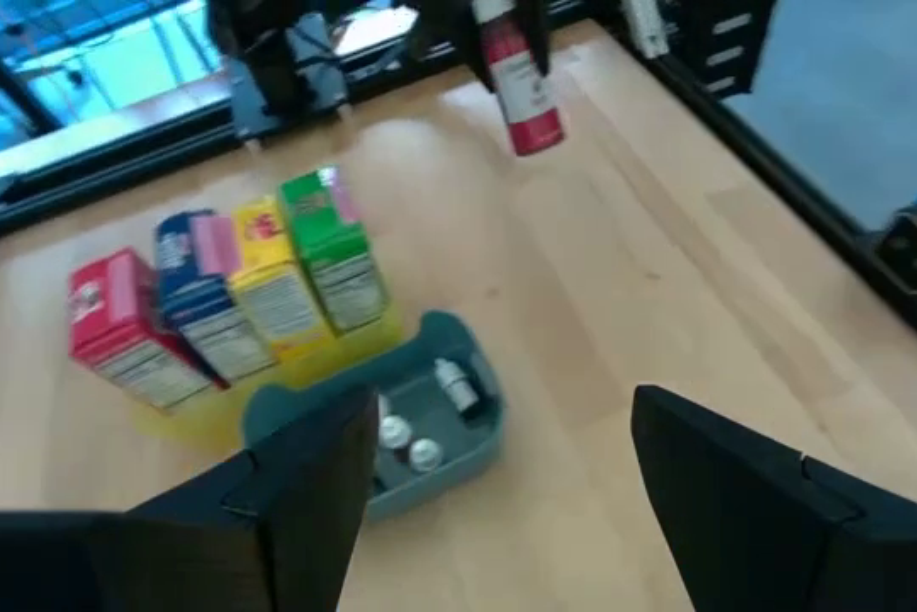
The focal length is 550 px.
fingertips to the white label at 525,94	26.5 cm
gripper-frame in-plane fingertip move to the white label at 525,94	right 3.2 cm; up 6.5 cm
